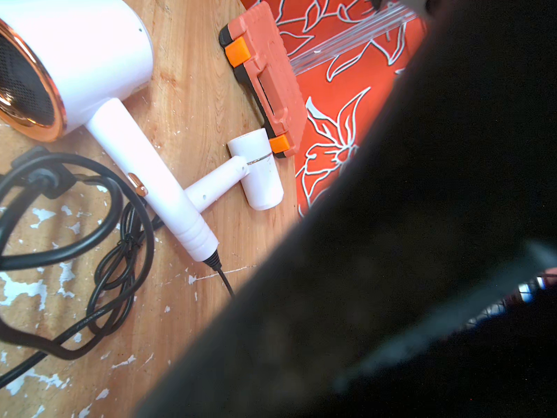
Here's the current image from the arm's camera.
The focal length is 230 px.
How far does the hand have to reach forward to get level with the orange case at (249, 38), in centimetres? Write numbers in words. forty-one centimetres
